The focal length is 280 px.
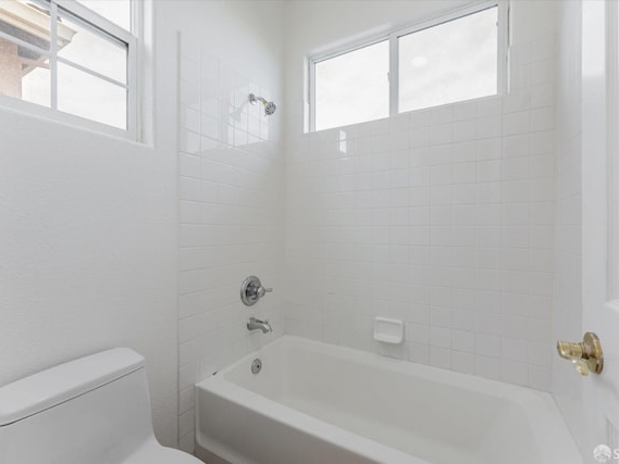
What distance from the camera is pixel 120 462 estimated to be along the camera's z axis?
0.97 m

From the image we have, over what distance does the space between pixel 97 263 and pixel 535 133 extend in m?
1.97

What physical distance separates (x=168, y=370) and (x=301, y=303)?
2.99 ft

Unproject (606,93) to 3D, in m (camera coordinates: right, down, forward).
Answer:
(0.50, -0.23, 0.46)

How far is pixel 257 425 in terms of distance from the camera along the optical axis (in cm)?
121

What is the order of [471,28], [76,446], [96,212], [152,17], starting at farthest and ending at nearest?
1. [471,28]
2. [152,17]
3. [96,212]
4. [76,446]

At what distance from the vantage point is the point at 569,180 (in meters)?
1.08

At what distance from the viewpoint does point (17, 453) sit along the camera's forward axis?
774 millimetres

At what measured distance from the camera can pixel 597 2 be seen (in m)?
0.49

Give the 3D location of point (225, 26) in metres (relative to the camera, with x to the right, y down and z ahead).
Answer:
(-0.46, -1.15, 1.61)

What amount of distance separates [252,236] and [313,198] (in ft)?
1.59

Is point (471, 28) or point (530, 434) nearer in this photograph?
point (530, 434)

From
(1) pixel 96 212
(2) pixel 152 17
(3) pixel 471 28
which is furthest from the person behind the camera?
(3) pixel 471 28

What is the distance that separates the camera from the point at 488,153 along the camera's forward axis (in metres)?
1.42

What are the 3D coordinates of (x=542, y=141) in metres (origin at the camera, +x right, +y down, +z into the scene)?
(1.10, -0.43, 1.31)

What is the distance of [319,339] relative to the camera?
193 centimetres

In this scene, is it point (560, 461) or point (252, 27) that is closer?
point (560, 461)

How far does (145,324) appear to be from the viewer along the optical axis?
4.05ft

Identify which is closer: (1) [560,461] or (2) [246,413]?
(1) [560,461]

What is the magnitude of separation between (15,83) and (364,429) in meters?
2.15

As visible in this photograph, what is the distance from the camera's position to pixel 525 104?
1.34m

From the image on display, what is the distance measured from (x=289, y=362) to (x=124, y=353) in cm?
110

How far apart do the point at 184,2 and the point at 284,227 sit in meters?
1.34
